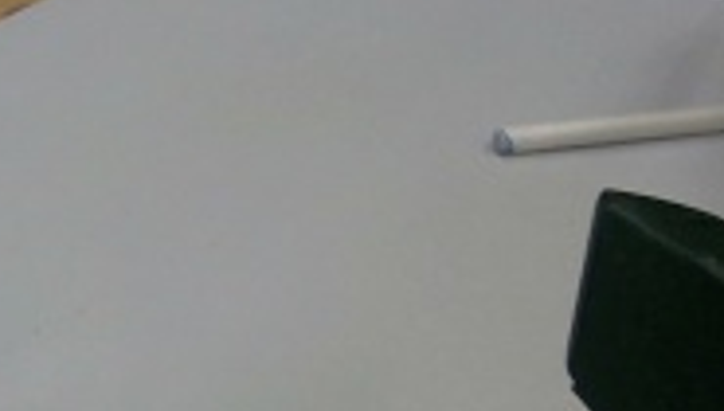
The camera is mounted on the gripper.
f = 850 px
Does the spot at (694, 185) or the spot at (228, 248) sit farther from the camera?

Checking the spot at (694, 185) against the spot at (228, 248), the farther from the camera turns out to be the spot at (694, 185).

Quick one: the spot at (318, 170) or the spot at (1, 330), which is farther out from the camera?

Depth comparison of the spot at (1, 330) and the spot at (318, 170): the farther is the spot at (318, 170).

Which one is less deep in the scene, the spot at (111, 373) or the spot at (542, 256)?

In the depth comparison of the spot at (111, 373) and the spot at (542, 256), the closer one is the spot at (111, 373).

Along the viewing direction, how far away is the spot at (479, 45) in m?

The camera sees the spot at (479, 45) at a depth of 0.532 metres.

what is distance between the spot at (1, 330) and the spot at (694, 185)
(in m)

The real-world distance between the spot at (1, 330) and the spot at (694, 185) is approximately 0.324 metres.

